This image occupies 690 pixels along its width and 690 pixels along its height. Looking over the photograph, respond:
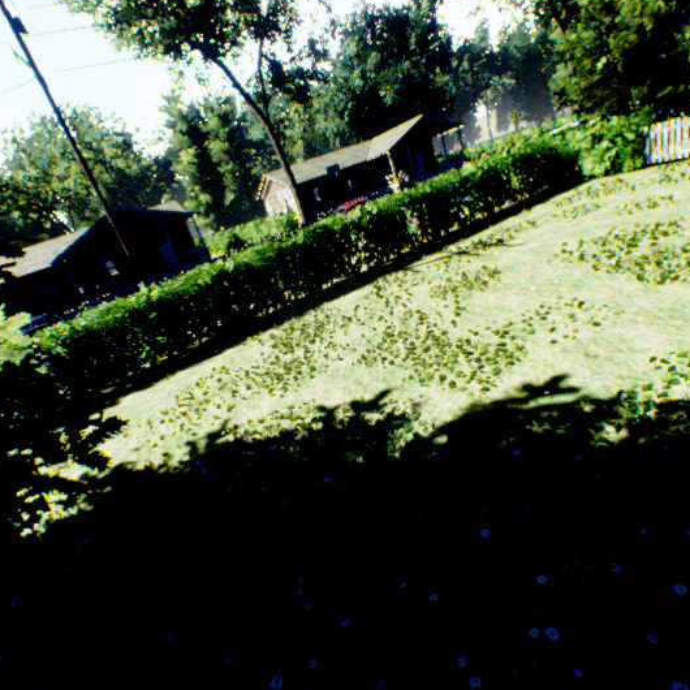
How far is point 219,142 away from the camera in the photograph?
76.9 m

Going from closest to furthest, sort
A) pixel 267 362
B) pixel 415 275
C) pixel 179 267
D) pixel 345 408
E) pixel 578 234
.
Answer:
pixel 345 408, pixel 267 362, pixel 578 234, pixel 415 275, pixel 179 267

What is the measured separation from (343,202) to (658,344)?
4713 centimetres

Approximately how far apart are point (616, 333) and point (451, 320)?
9.01ft

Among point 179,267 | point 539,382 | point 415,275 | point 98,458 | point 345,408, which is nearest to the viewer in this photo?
point 98,458

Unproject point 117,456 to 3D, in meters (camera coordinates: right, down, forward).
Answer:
(-3.97, 1.95, 7.23)

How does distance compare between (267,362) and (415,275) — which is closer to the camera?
(267,362)

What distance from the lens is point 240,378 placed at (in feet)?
28.6

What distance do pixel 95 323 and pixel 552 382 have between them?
35.0 ft

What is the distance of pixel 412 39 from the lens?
57.7 metres

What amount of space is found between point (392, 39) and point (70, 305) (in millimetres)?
53062

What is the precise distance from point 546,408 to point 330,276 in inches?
385

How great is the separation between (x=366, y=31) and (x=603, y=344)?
2751 inches

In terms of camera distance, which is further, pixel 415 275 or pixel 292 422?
pixel 415 275

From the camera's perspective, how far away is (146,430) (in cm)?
789

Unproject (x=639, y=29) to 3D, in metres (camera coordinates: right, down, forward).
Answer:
(12.49, -13.36, 18.06)

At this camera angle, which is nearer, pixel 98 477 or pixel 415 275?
pixel 98 477

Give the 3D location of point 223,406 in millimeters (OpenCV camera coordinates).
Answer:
(-2271, 1158, 7730)

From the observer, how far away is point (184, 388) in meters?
9.42

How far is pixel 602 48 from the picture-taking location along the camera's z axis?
18.4 meters

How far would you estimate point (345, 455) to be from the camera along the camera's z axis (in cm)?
505

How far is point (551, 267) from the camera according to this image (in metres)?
8.91

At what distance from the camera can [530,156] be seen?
54.1 feet
